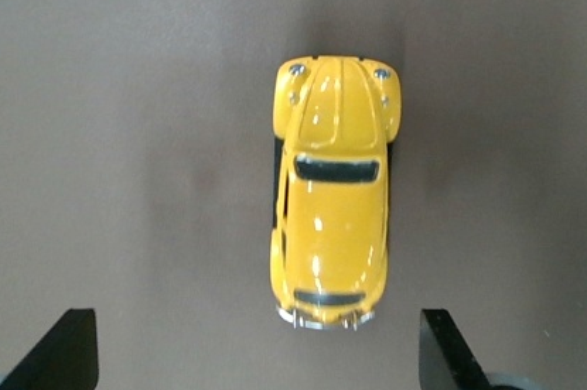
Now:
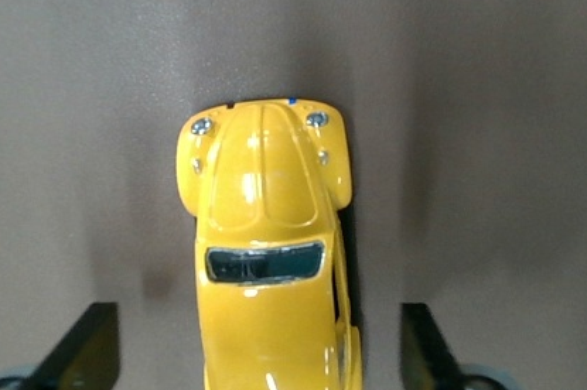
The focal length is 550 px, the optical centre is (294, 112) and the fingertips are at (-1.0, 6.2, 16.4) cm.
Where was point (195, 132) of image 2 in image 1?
[292, 73]
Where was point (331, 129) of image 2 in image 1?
[390, 82]
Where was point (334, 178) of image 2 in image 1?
[388, 118]
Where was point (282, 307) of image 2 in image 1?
[346, 202]
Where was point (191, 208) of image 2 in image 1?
[281, 126]
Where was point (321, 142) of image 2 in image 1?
[383, 90]
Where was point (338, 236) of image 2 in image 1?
[386, 159]
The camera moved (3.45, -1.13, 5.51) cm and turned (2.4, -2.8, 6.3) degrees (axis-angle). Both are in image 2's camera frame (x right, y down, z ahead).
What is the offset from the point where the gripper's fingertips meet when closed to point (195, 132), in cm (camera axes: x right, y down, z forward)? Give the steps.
Same point in image 1: (292, 73)
Lens distortion: small
Corrected for the turn = (292, 73) rotated by (-2.4, 2.8, -6.3) degrees = (316, 95)
Disparity in x = 316 − 195 = 121 px
Pixels from centre = 316 − 294 = 22 px
Depth = (focal length × move right − pixels from centre × move ahead) / disparity = (550 × 3.45 − 22 × 5.51) / 121 = (1897.5 − 121.22) / 121 = 1776.28 / 121 = 14.7 cm
Right of the camera = (x − centre x) × depth / focal length = (195 − 294) × 14.7 / 550 = -2.6 cm
Down from the camera = (y − centre y) × depth / focal length = (132 − 112) × 14.7 / 550 = 0.5 cm
From the fingertips = (right, down, depth) − fingertips = (-2.6, 0.5, 14.7) − (-1.0, 6.2, 16.4) = (-1.6, -5.7, -1.7) cm
Is that point where the fingertips would close? no
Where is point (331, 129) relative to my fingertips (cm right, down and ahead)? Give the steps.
Same point in image 1: (390, 82)
Lens distortion: small
Corrected for the turn = (390, 82) rotated by (-2.4, 2.8, -6.3) degrees = (415, 93)
Disparity in x = 415 − 331 = 84 px
Pixels from centre = 415 − 294 = 121 px
Depth = (focal length × move right − pixels from centre × move ahead) / disparity = (550 × 3.45 − 121 × 5.51) / 84 = (1897.5 − 666.71) / 84 = 1230.79 / 84 = 14.7 cm
Right of the camera = (x − centre x) × depth / focal length = (331 − 294) × 14.7 / 550 = 1.0 cm
Down from the camera = (y − centre y) × depth / focal length = (129 − 112) × 14.7 / 550 = 0.5 cm
From the fingertips = (right, down, depth) − fingertips = (1.0, 0.5, 14.7) − (-1.0, 6.2, 16.4) = (2.0, -5.7, -1.7) cm
Is that point where the fingertips would close? no
